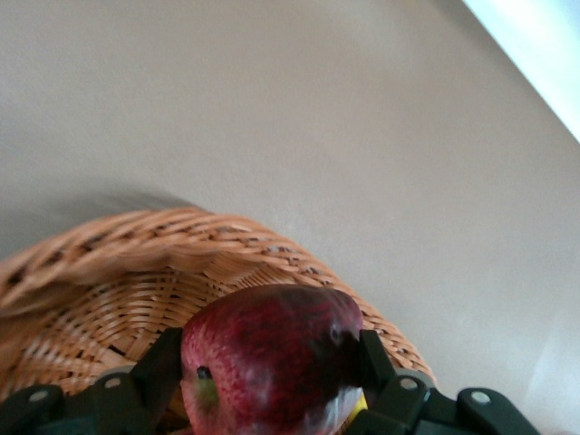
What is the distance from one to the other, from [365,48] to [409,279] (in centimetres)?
20.3

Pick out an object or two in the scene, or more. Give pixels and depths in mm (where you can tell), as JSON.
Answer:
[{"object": "dark red apple", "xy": [272, 358], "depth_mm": 140}, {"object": "wicker basket", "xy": [109, 271]}]

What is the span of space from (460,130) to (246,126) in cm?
21.6

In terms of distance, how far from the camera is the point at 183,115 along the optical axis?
0.22 meters

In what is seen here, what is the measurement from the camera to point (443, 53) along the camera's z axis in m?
0.32

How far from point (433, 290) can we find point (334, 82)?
0.21m

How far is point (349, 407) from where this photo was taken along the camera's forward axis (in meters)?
0.15

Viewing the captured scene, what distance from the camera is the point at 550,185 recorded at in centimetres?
41.1

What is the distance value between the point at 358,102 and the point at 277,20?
3.39 inches

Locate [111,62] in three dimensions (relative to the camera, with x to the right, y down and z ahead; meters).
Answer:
(-0.106, -0.093, 0.204)

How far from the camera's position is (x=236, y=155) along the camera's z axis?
242 mm

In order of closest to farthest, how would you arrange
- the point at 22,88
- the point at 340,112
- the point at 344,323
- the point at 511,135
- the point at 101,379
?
the point at 101,379 → the point at 344,323 → the point at 22,88 → the point at 340,112 → the point at 511,135

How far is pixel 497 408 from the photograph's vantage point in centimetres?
9.6

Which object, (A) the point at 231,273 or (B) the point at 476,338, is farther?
(B) the point at 476,338

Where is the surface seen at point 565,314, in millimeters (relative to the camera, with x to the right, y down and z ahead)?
(353, 121, 452)

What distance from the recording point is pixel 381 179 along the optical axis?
0.30 metres

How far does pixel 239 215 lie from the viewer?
0.25m

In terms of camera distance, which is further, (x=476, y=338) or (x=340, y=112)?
(x=476, y=338)
